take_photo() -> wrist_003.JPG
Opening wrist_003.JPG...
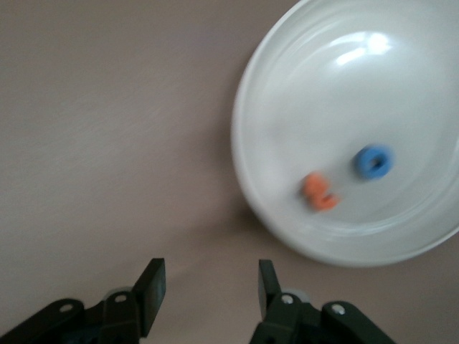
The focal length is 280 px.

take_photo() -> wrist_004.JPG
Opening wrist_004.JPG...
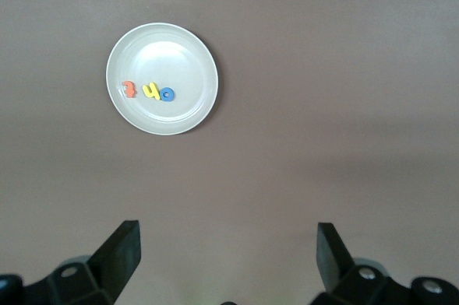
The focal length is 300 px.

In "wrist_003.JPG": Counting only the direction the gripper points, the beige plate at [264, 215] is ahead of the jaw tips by 3.5cm.
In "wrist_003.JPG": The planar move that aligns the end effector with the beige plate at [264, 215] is 3.5cm right and 2.6cm up.
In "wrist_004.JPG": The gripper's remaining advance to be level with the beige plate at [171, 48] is 39.6cm.
